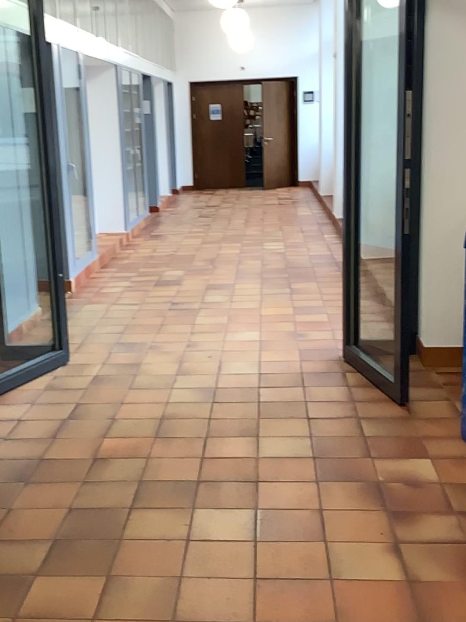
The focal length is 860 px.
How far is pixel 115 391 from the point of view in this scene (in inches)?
188

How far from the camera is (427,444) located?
3951 millimetres

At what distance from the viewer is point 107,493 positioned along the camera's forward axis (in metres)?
3.51

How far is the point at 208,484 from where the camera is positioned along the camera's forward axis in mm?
3580

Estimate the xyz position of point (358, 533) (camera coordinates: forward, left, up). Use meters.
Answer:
(3.15, -0.45, -0.80)

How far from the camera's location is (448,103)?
4.98 metres

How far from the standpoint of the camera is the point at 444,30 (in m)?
4.92

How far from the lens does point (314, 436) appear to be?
13.3 feet

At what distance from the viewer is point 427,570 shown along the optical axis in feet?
9.50

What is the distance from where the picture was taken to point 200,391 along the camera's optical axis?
4.72m
